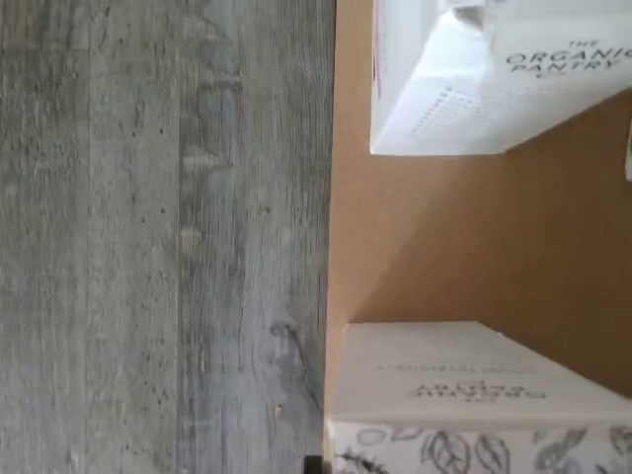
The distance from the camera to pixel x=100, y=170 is 37 cm.
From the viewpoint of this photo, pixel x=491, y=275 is 30 cm away.
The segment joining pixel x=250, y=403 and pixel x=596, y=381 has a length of 20 cm.
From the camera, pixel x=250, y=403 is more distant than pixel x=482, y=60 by 23 cm.
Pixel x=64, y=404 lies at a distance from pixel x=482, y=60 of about 33 cm.
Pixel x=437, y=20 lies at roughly 12 cm from the camera.
